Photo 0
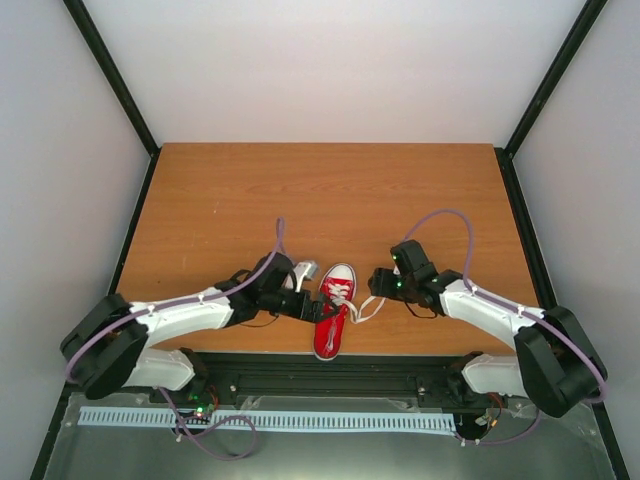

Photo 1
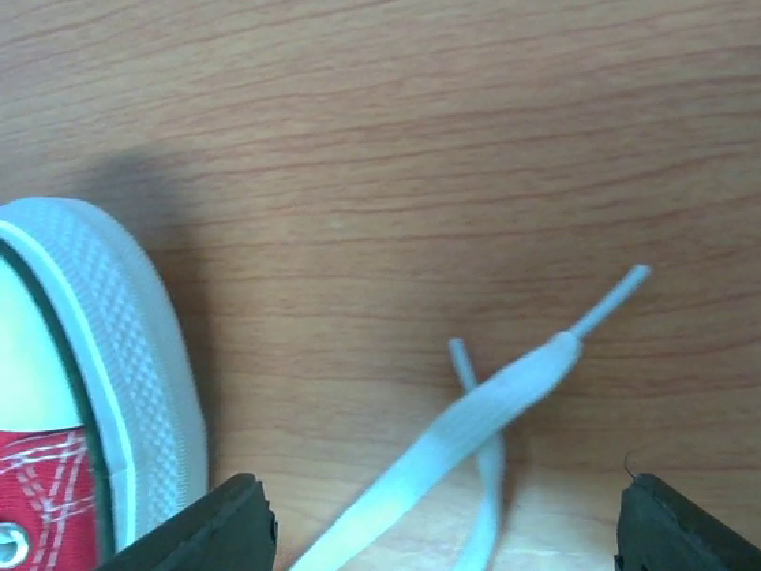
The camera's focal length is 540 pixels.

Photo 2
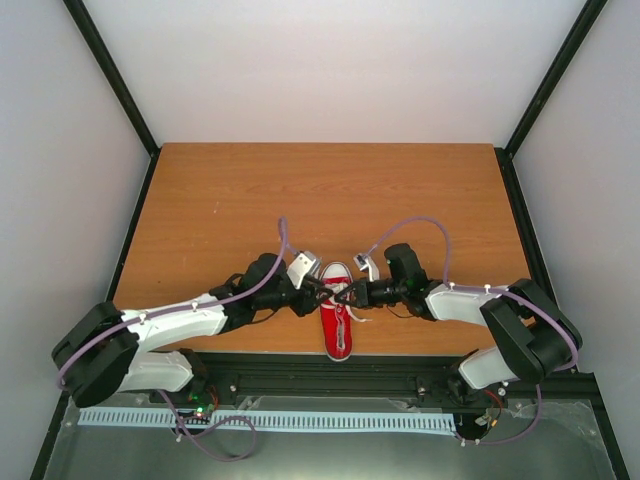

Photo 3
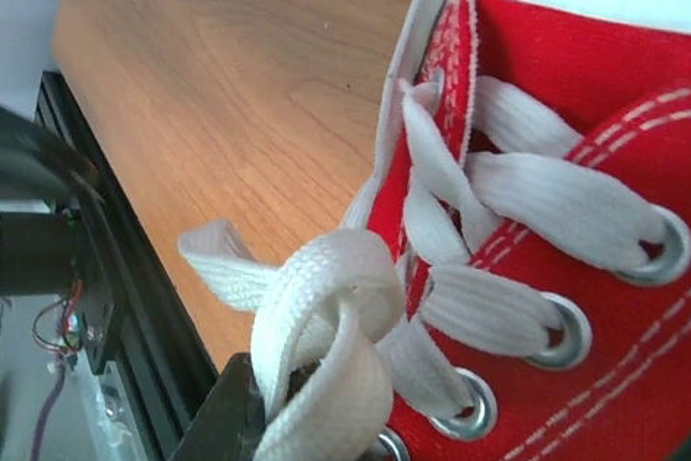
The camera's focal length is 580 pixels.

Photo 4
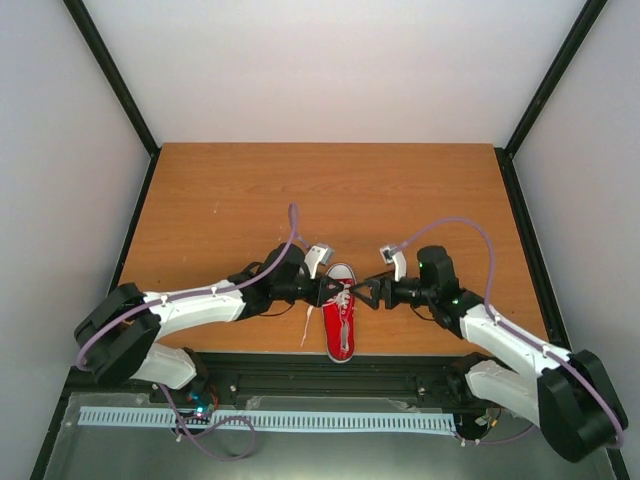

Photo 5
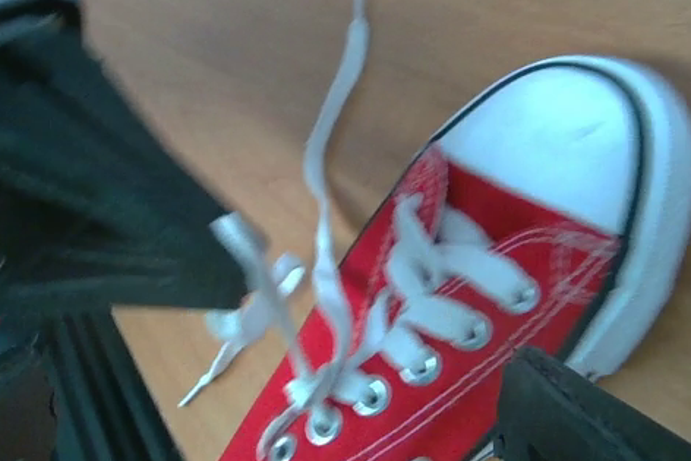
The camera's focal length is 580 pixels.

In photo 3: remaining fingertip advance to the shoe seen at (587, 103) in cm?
0.6
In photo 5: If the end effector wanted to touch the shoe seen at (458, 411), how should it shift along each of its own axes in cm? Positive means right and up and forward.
(+4.9, -4.9, +3.8)
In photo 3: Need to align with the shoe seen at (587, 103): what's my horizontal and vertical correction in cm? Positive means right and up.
(+4.4, +4.6)
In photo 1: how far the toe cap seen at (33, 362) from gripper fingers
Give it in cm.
9.5
